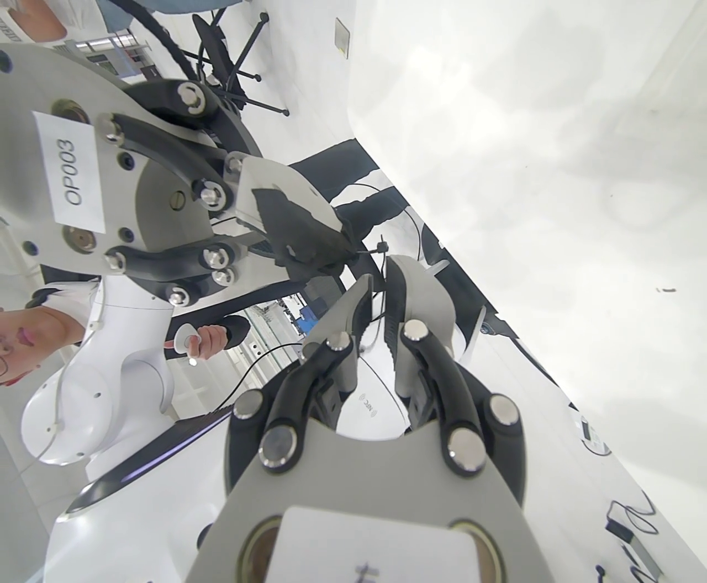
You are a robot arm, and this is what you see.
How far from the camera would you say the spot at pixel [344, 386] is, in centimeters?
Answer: 8.5 centimeters
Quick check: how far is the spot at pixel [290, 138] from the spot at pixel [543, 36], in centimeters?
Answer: 282.6 centimeters
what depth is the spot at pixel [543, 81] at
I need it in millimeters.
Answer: 213 millimeters
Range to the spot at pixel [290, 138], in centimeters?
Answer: 254.9 centimeters
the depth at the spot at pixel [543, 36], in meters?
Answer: 0.199 meters
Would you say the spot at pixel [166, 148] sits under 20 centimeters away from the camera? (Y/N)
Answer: Y
